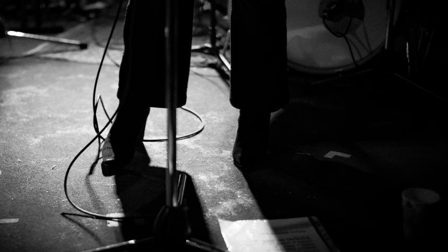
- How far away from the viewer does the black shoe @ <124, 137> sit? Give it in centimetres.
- 210.0 cm
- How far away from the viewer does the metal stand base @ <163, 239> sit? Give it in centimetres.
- 169.8 cm
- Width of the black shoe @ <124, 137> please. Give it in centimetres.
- 8.3 cm
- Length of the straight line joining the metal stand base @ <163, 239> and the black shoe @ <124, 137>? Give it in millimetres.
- 471 mm
